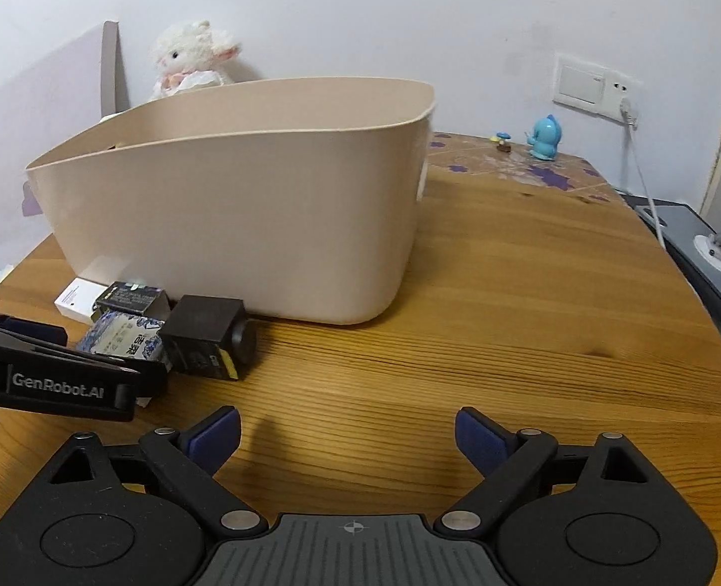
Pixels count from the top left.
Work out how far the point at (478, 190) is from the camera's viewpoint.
The camera is 0.386 m from the point at (478, 190).
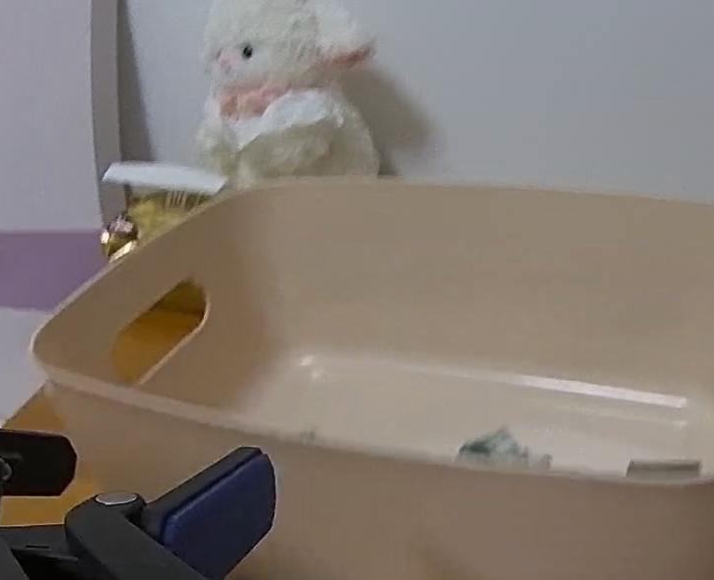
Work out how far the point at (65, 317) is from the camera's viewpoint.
The camera is 0.320 m from the point at (65, 317).
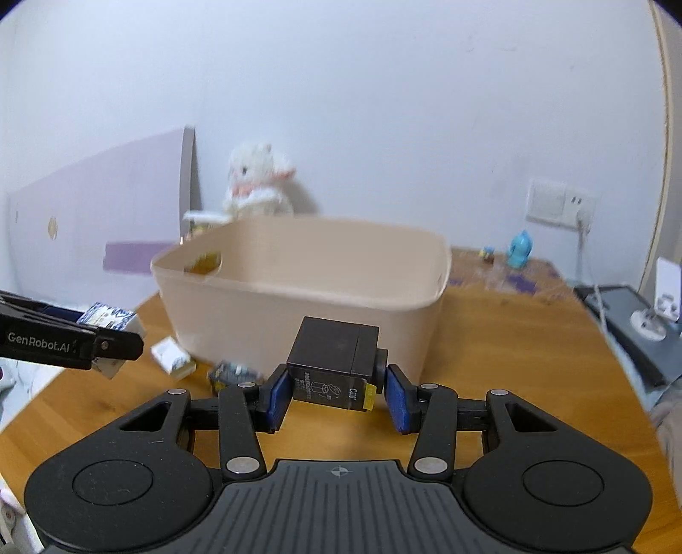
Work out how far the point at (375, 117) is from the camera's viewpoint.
The camera is 0.573 m from the point at (375, 117).
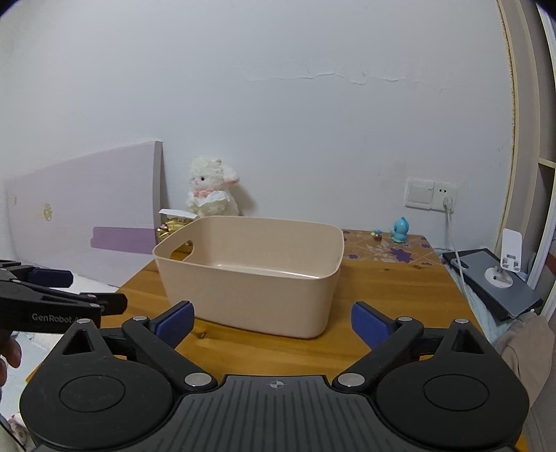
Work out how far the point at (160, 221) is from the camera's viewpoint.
The camera is 0.825 m from the point at (160, 221).
